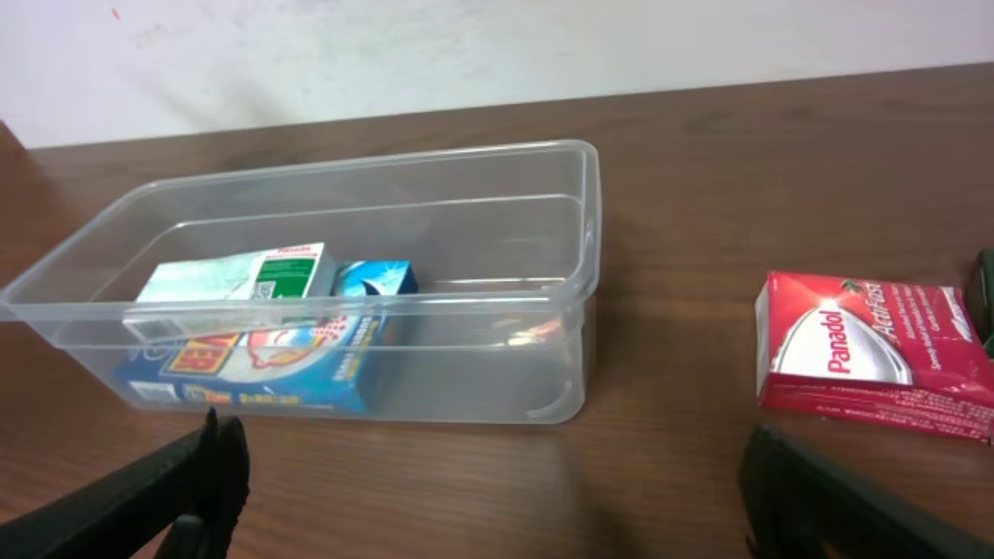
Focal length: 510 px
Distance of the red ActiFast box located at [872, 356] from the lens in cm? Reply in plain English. About 21.7 centimetres.
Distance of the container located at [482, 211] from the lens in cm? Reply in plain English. About 31.4 centimetres.
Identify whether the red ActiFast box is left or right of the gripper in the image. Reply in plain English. For the red ActiFast box, it's right.
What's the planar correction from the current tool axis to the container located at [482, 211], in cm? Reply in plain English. The in-plane displacement from the gripper axis to the container located at [482, 211] amounts to 0.8 centimetres to the left and 2.2 centimetres down.
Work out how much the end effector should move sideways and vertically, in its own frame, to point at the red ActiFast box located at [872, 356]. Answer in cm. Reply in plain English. You'd move 16.5 centimetres to the right and 5.0 centimetres down.
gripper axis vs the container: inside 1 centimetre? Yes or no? no
